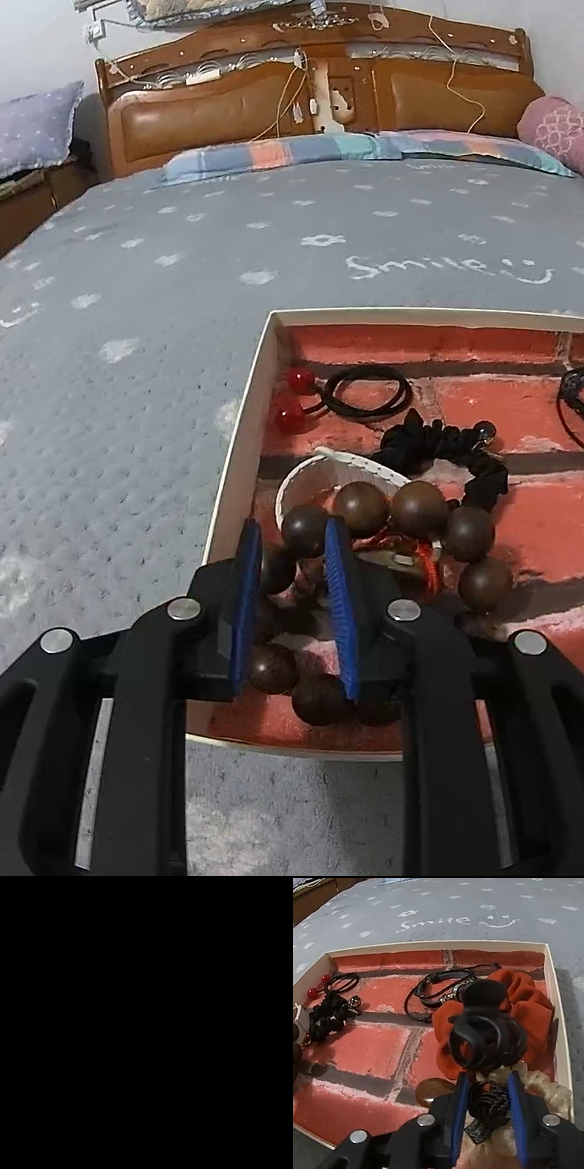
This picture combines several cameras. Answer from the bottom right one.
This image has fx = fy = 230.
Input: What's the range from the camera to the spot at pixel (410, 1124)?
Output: 77mm
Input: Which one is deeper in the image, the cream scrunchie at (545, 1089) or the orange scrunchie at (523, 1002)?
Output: the orange scrunchie
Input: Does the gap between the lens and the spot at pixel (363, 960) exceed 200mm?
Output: yes
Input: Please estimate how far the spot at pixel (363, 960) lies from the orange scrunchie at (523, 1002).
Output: 248mm
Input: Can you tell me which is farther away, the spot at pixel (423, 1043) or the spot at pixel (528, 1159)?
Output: the spot at pixel (423, 1043)
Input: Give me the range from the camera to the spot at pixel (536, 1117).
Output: 75mm
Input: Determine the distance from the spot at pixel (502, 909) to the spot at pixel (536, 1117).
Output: 474mm
